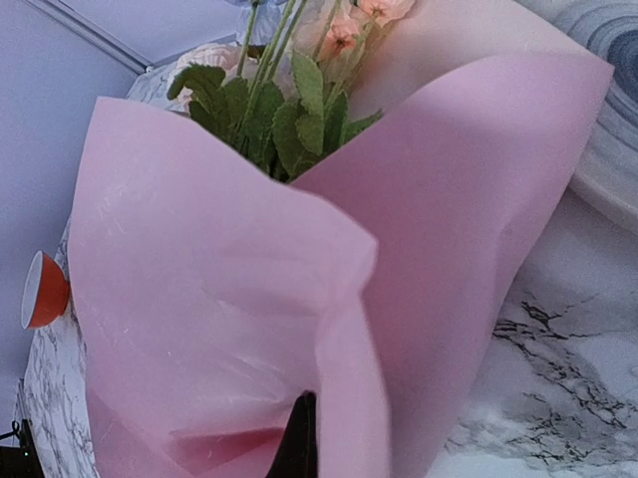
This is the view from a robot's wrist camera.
**From this vantage point, how far off is point [275, 128], in inches? Round it.**
~7 inches

**Find the distance between point [36, 57] and the camera. Report lengths in inches. Round it.**
~17 inches

**Camera distance of point [325, 55], in inches? Round it.**
~8 inches

**what depth is point [53, 422] at
Report lengths in inches. Round it.**
~14 inches

**Estimate the distance from the camera to point [584, 124]. Report lengths in inches. Round it.**
~4 inches

**distance camera point [72, 390]
Report lengths in inches. Round it.**
~13 inches

**Point [563, 308]: less than 2.6 inches from camera? Answer yes or no.**
No

